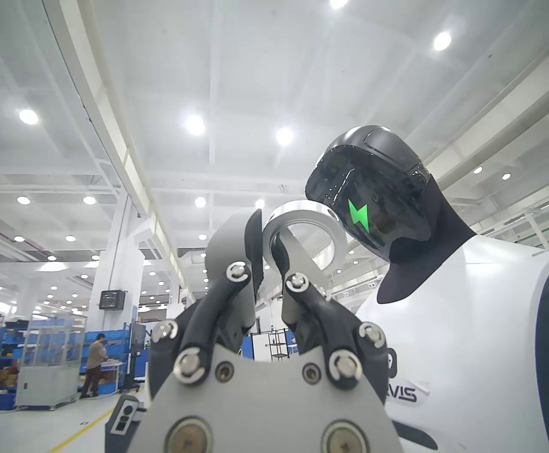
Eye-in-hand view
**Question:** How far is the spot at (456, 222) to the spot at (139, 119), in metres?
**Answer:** 5.065 m.

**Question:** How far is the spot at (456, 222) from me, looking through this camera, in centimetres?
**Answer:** 29.3 cm.

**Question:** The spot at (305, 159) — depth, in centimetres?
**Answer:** 510.4 cm.

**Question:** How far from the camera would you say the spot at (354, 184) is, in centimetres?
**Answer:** 32.1 cm.

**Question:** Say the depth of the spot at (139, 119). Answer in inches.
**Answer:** 154.0 in.

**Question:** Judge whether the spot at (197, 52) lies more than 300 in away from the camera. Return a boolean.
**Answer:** False

